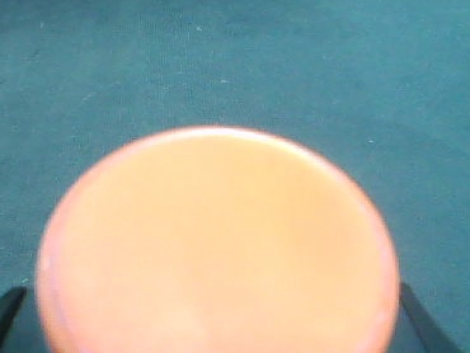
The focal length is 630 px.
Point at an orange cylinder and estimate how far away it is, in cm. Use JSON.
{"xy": [217, 283], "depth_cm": 8.1}
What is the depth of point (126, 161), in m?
0.097
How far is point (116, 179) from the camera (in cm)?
9.4
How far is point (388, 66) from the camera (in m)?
0.678
